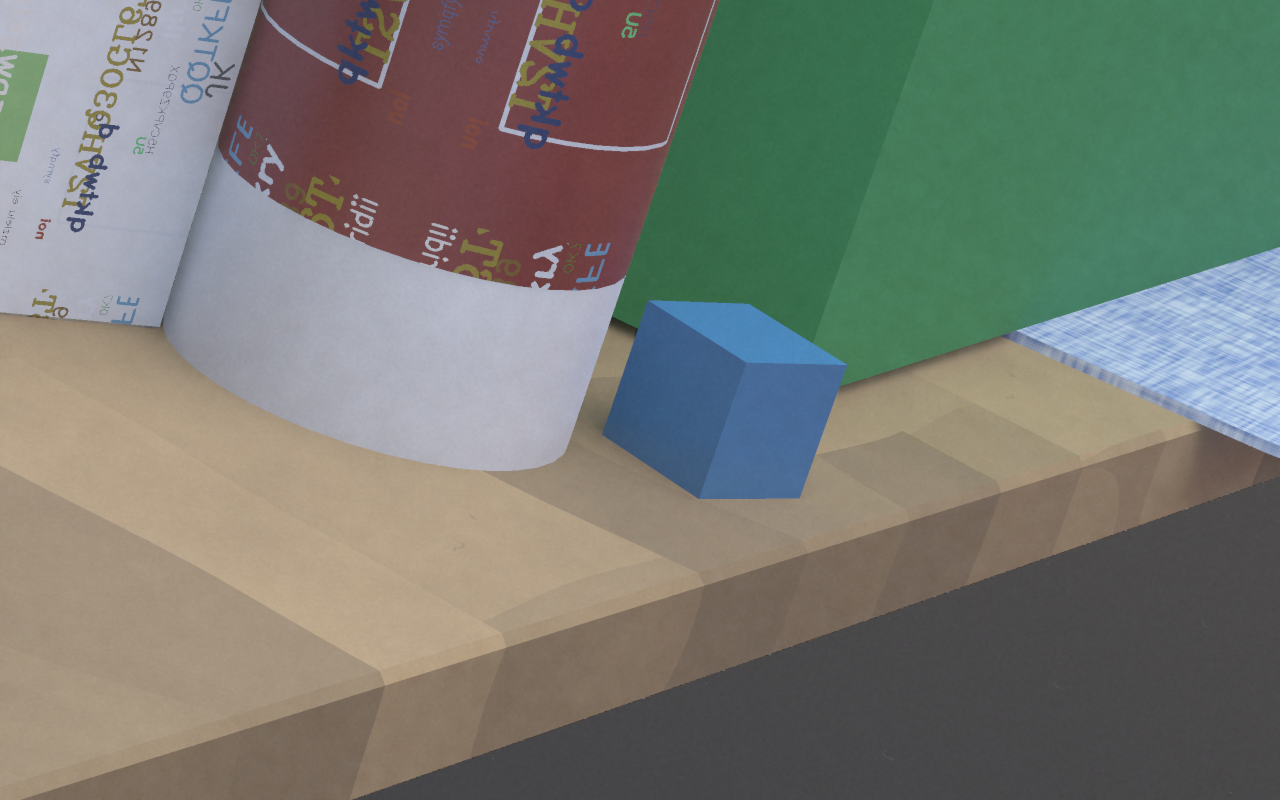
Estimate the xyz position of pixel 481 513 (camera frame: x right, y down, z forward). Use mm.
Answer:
(-31, 22, 941)

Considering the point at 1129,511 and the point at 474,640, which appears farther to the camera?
the point at 1129,511

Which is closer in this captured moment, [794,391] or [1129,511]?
[794,391]

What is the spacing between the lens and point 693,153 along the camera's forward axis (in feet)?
3.52

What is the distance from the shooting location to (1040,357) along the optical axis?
1.18 metres

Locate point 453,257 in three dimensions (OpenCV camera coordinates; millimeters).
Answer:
(-37, -28, 944)

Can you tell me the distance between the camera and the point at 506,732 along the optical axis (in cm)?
89.8

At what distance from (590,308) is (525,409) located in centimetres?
2.4

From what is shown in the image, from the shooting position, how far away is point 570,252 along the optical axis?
3.131ft

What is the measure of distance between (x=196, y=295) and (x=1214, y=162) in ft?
1.29

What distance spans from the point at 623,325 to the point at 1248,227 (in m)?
0.30

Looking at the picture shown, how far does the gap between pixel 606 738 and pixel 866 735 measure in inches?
9.88

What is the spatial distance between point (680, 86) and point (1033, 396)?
216mm

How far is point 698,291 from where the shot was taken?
1077 millimetres

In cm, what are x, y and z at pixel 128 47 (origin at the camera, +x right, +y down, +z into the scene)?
(-10.1, -7.0, 94.9)

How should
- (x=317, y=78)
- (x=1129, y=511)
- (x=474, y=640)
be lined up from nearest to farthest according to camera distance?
(x=474, y=640), (x=317, y=78), (x=1129, y=511)

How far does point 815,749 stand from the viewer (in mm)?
3381

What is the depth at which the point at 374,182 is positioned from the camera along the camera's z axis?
94.0 cm

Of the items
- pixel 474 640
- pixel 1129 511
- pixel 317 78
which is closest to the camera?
pixel 474 640

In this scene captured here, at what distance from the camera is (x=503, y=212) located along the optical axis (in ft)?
3.09

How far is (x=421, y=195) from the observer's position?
3.082 feet

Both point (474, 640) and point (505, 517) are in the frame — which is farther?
point (505, 517)
